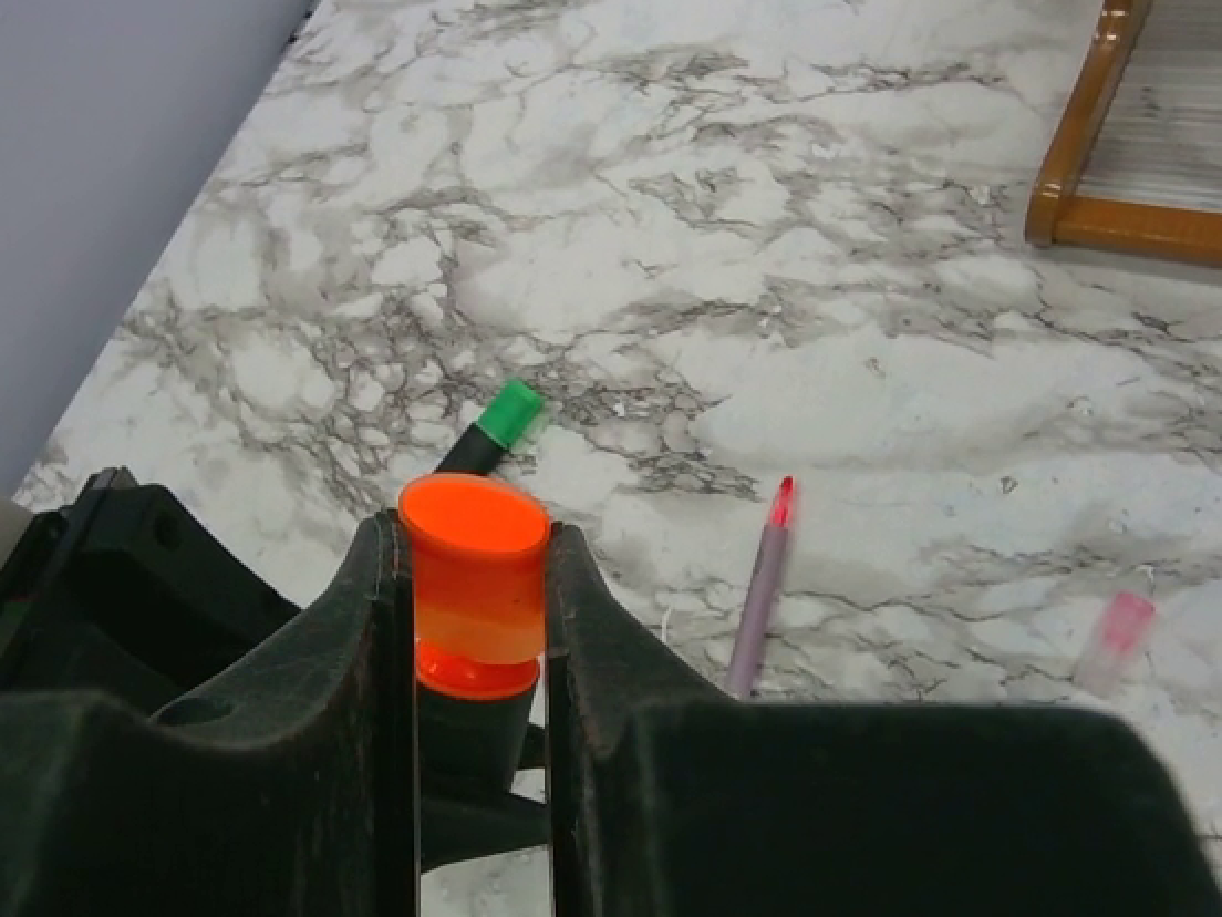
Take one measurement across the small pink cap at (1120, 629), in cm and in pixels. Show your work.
Real span ~ 4.1 cm
Endpoints: (1087, 688), (1141, 593)
Span in the image = sqrt((1141 - 1087)**2 + (688 - 593)**2) = 109 px
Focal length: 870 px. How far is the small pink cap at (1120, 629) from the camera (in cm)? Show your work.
Distance = focal length * real span / span in the image = 870 * 4.1 / 109 = 32.7 cm
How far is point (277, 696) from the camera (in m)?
0.077
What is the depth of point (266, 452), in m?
0.572
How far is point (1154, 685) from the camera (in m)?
0.314
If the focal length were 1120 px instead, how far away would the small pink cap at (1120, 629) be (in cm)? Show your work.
Distance = focal length * real span / span in the image = 1120 * 4.1 / 109 = 42.1 cm
